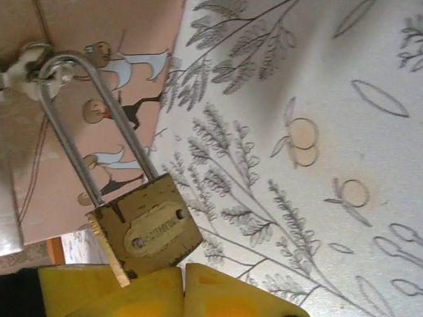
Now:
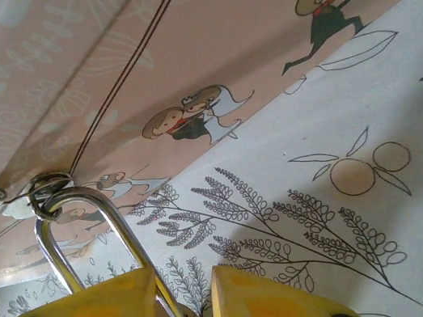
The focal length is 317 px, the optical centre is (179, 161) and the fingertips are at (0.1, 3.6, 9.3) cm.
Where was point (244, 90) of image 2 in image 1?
out of view
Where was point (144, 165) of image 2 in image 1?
[120, 31]
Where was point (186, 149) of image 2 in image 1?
[155, 8]
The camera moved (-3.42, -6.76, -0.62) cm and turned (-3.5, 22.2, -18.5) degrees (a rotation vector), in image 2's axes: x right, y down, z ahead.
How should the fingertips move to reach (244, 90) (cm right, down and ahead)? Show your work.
Match in image 1: out of view, so can't triangulate
Depth ≈ 9.0 cm
Right of the camera = (x - centre x) × depth / focal length = (244 - 179) × 9.0 / 317 = 1.8 cm
Down from the camera = (y - centre y) × depth / focal length = (90 - 161) × 9.0 / 317 = -2.0 cm
From the fingertips = (right, down, depth) - fingertips = (1.8, -2.0, 9.0) - (0.1, 3.6, 9.3) = (1.7, -5.6, -0.3) cm
If I closed now, would that point be between the fingertips? no
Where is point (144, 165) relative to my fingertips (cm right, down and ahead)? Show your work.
Match in image 1: (120, 31)
Lens distortion: small
Without the rotation = (120, 31) rotated by (3.5, -22.2, 18.5) degrees = (33, -48)
Shift in y = -48 - 165 = -213 px
Pixels from centre = -48 - 161 = -209 px
Depth = (focal length × move down - pixels from centre × move ahead) / shift = (317 × (-6.76) - (-209) × (-0.62)) / (-213) = (-2142.92 - 129.58) / (-213) = -2272.5 / (-213) = 10.7 cm
Right of the camera = (x - centre x) × depth / focal length = (144 - 179) × 10.7 / 317 = -1.2 cm
Down from the camera = (y - centre y) × depth / focal length = (165 - 161) × 10.7 / 317 = 0.1 cm
From the fingertips = (right, down, depth) - fingertips = (-1.2, 0.1, 10.7) - (0.1, 3.6, 9.3) = (-1.3, -3.5, 1.4) cm
If I closed now, would that point be between the fingertips? no
